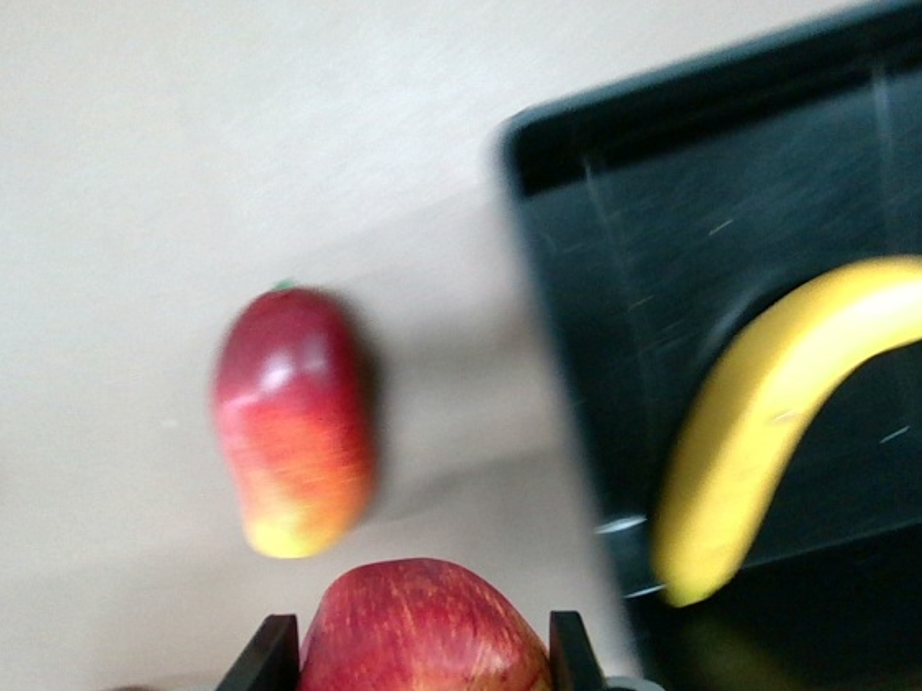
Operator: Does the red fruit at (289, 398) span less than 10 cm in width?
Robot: Yes.
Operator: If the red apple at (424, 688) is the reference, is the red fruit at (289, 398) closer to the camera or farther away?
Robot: Farther.
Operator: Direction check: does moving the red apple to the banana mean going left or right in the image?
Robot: Right.
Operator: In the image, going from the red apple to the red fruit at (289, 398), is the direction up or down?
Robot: Up.
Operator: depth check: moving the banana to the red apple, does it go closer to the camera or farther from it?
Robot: Closer.
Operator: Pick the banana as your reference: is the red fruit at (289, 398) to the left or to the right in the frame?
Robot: Left.
